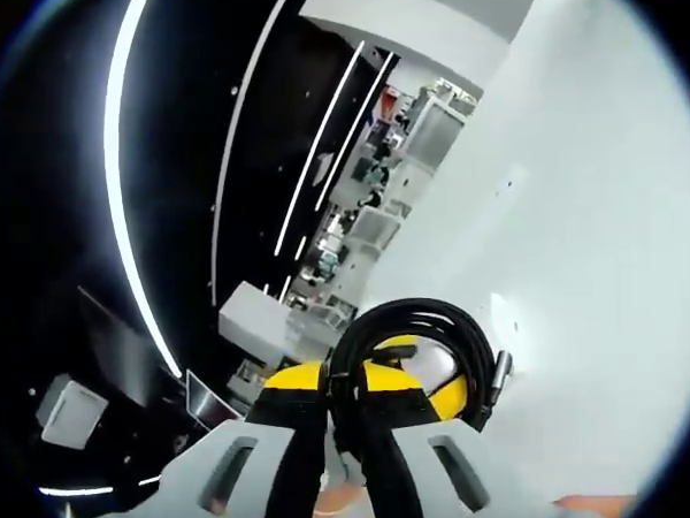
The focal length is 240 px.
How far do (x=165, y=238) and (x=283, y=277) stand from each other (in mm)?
3634

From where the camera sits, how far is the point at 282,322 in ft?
15.52

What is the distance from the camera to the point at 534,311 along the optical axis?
0.574 feet

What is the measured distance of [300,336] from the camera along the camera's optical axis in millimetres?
4605

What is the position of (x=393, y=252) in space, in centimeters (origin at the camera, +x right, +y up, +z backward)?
(18.8, 2.5, -92.5)

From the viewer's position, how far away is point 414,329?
0.13 m

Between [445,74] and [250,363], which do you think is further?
[250,363]

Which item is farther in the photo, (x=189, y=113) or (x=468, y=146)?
(x=189, y=113)

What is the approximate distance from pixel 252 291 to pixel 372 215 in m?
3.49

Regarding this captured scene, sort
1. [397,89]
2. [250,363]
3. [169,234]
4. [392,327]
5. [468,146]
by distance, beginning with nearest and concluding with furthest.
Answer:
[392,327] → [468,146] → [169,234] → [397,89] → [250,363]

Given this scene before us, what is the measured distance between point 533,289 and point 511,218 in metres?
0.13

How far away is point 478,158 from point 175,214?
10.991 ft

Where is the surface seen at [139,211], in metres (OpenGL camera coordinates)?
(-2.292, 0.539, -1.955)

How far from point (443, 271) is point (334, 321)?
3609mm

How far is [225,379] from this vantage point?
495.6cm

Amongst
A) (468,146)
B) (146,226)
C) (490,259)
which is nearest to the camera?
(490,259)

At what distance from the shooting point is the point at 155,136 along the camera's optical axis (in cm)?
161.2

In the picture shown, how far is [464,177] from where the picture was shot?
1.772ft

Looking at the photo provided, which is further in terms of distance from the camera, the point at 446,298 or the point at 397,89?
the point at 397,89

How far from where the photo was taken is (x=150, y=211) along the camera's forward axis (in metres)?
2.12

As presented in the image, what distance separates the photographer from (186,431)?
344.2 centimetres

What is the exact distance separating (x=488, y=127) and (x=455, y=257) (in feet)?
1.34

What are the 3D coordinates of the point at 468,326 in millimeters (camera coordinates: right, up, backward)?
(74, -40, -128)
